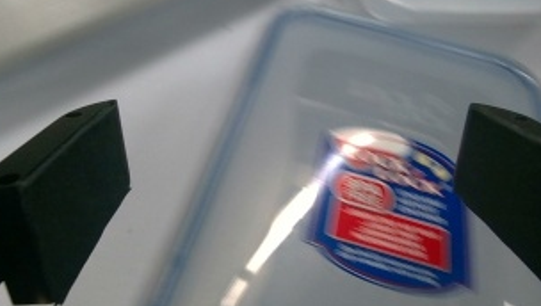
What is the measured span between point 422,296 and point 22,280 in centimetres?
16.9

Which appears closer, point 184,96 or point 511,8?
point 184,96

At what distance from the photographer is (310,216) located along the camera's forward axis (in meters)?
0.196

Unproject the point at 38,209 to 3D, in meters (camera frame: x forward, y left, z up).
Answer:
(0.066, 0.040, -0.010)

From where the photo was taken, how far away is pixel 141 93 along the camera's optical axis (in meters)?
0.217

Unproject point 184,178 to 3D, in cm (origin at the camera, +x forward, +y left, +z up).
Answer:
(19.5, 4.3, -1.3)

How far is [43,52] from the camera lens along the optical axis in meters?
0.219

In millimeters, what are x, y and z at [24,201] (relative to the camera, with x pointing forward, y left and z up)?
(63, 40, -8)

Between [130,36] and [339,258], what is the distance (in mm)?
179

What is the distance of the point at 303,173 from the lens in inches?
8.18

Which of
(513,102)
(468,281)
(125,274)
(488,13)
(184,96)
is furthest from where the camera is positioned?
(488,13)

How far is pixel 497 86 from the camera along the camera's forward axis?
10.63 inches

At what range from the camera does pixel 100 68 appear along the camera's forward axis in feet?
0.723

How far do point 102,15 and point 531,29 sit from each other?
330 mm

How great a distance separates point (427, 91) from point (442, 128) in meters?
0.030

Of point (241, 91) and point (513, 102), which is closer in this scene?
point (241, 91)

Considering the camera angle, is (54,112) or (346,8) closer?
(54,112)

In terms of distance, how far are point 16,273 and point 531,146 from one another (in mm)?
102

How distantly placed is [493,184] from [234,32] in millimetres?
199

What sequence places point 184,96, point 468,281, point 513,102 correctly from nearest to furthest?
point 468,281 < point 184,96 < point 513,102

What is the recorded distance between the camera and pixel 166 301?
0.164m

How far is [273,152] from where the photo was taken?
211 millimetres

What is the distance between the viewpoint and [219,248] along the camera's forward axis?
0.590 feet
